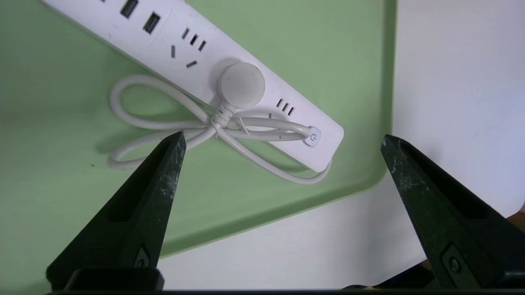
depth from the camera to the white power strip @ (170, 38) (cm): 16.9
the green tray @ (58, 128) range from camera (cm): 18.0
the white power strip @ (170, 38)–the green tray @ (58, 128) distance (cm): 10.0
